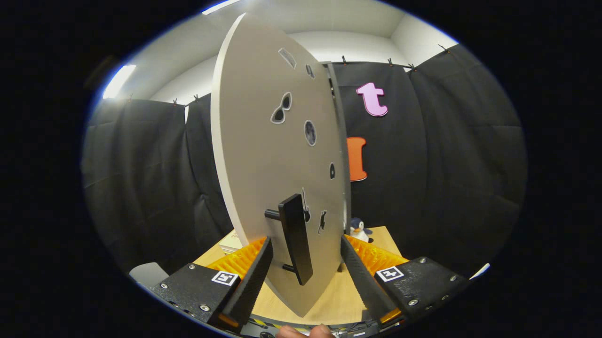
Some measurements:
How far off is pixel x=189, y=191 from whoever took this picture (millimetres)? The camera is 869 millimetres from pixel x=189, y=191.
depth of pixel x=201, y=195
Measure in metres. Somewhere near 0.95 metres.
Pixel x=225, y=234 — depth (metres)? 1.02 metres.
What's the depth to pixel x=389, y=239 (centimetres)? 65 centimetres from the camera.
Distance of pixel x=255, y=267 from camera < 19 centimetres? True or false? true
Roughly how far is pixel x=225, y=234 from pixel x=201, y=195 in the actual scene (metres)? Around 0.40 metres, point to point.
